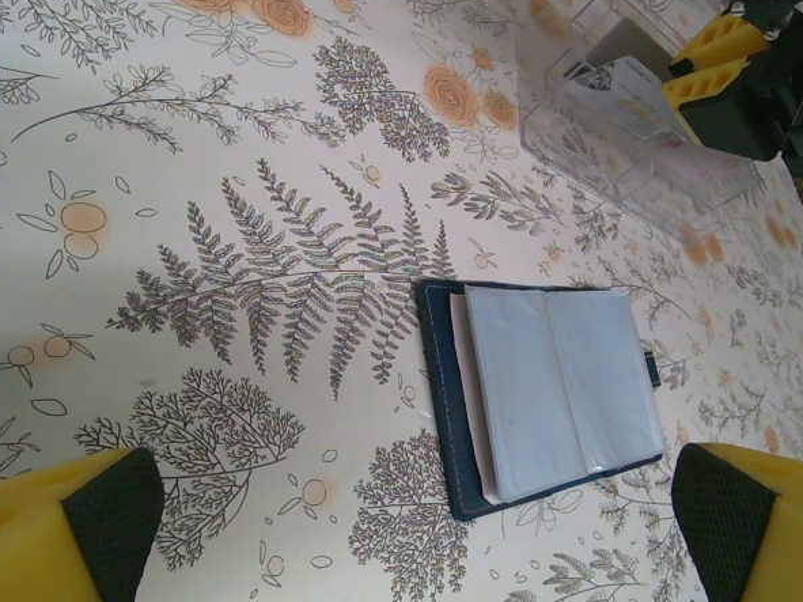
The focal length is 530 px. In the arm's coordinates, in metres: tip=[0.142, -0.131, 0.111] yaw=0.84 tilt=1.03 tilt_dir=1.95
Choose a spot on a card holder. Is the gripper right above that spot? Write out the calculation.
Card holder: pixel (469, 506)
Spot straight below the gripper: (224, 491)
Offset right in the image ~ 0.100 m
Offset up in the image ~ -0.004 m
Image right, in the arm's axes = (cos(yaw), sin(yaw)) = (cos(0.84), sin(0.84)) = (0.667, 0.745)
Image up, in the arm's axes = (-sin(yaw), cos(yaw)) = (-0.745, 0.667)
Move = offset right * image right + offset up * image up = 0.100 * (0.667, 0.745) + (-0.004) * (-0.745, 0.667) = (0.070, 0.072) m
Target = tip + move = (0.142, -0.131) + (0.070, 0.072) = (0.212, -0.059) m
Distance to move = sqrt(0.070**2 + 0.072**2) = 0.100 m
Lined up (within 0.02 m)? 0.100 >= 0.02, so no
